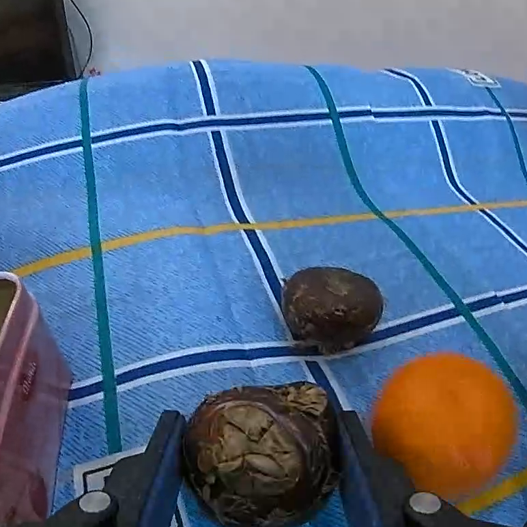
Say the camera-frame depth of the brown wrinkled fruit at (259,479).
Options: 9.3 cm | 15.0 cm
9.3 cm
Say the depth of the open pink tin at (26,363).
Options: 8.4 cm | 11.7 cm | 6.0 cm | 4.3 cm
11.7 cm
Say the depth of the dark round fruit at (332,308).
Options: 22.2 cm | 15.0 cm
15.0 cm
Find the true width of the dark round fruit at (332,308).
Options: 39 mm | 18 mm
39 mm
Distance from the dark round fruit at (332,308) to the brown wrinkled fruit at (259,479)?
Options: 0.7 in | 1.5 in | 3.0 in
3.0 in
